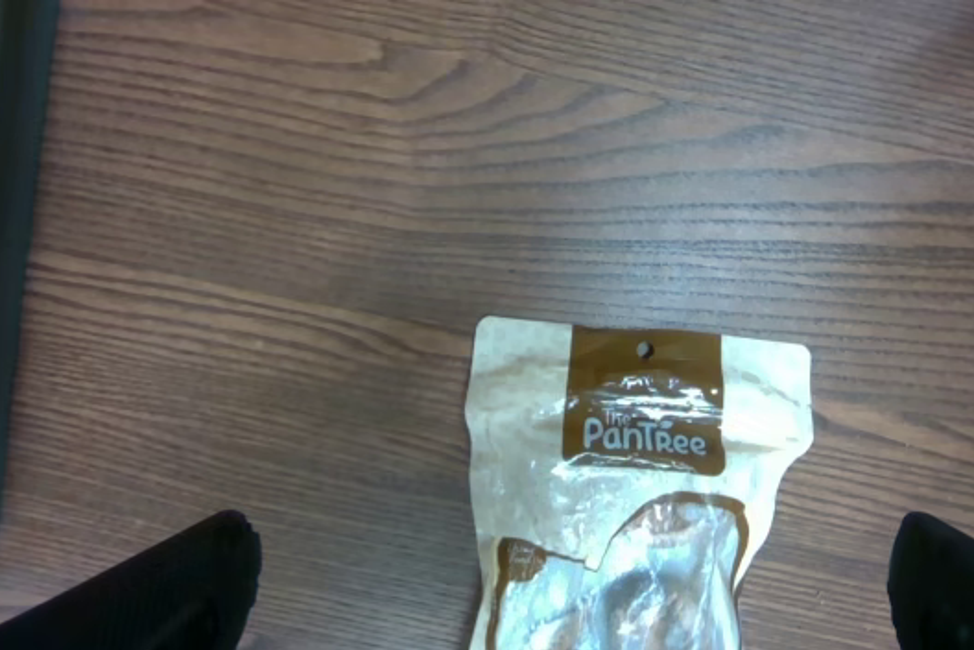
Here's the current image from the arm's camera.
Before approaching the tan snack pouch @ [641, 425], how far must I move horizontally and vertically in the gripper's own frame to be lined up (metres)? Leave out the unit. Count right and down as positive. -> (0.033, 0.078)
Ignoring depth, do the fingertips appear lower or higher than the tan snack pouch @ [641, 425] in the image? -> lower
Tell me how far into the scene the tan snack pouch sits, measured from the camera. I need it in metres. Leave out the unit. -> 0.260
